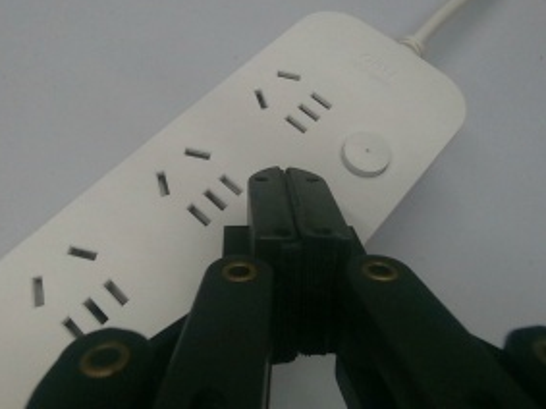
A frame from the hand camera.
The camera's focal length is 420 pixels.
1. How wide does the round button measure?
15 millimetres
2. How far is the round button located at (365, 149) located from the power strip located at (334, 107)?
18 millimetres
